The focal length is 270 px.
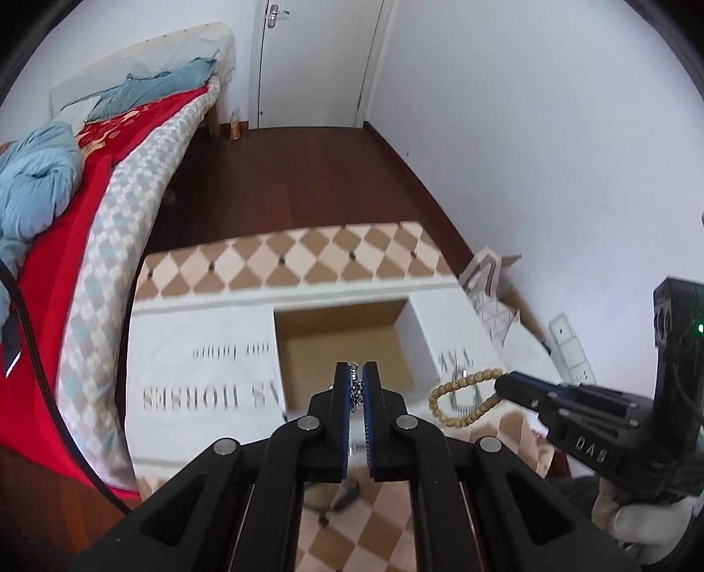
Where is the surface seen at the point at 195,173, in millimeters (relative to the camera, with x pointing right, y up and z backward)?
(-931, 735, -1265)

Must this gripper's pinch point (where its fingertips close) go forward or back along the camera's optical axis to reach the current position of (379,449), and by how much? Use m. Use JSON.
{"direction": "back", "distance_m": 0.061}

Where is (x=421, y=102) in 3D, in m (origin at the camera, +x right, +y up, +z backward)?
(0.386, 1.127, -1.216)

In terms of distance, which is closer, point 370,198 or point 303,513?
point 303,513

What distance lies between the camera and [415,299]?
0.437m

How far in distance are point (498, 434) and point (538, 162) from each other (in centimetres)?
87.4

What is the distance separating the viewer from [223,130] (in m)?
1.594

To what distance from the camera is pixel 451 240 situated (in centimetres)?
124.3

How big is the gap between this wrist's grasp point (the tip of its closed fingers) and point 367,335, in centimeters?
25.1

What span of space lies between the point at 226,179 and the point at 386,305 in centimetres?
135.3

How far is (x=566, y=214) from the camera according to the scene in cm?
63.2

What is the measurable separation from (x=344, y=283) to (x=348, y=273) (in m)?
0.021

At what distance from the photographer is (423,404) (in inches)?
13.20

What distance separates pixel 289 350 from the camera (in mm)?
346

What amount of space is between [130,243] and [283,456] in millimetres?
585

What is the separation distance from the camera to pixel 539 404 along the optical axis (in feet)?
0.435

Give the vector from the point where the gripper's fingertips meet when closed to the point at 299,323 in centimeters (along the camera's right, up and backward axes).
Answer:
(-6.7, 0.4, -19.9)

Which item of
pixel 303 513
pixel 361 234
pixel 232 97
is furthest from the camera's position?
pixel 232 97

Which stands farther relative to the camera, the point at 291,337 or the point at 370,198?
the point at 370,198

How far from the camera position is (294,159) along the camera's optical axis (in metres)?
1.481

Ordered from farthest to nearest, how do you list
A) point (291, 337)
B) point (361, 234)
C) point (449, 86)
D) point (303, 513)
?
point (449, 86) → point (361, 234) → point (291, 337) → point (303, 513)

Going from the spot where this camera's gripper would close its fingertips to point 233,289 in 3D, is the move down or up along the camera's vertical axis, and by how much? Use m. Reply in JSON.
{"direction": "up", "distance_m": 0.049}

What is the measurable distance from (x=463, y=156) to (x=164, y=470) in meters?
1.403

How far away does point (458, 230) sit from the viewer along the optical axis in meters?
1.195

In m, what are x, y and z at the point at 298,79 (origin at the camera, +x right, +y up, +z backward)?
(-0.407, 1.595, -1.459)

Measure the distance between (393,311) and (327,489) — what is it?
0.245 m

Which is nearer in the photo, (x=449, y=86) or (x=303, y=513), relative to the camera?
(x=303, y=513)
